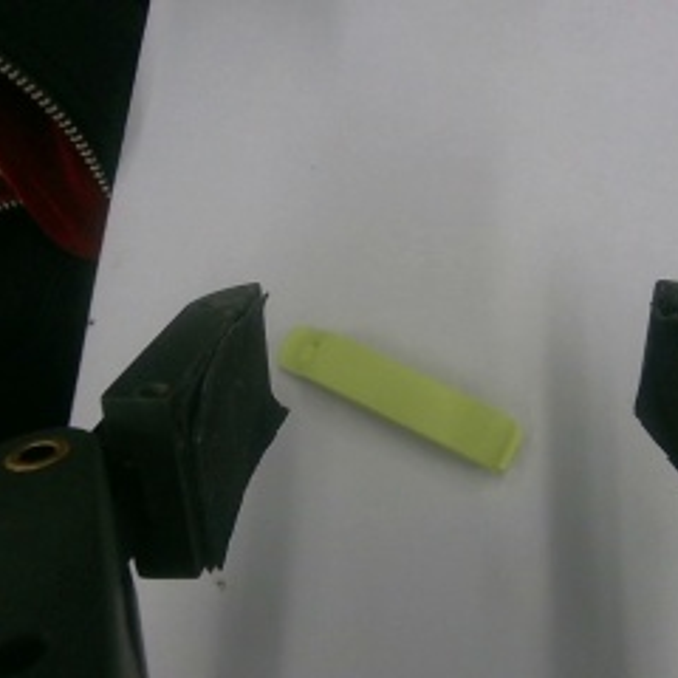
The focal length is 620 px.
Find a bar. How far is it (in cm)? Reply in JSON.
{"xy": [402, 396], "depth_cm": 14.6}
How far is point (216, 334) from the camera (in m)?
0.083
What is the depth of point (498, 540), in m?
0.144
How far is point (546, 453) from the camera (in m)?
0.147
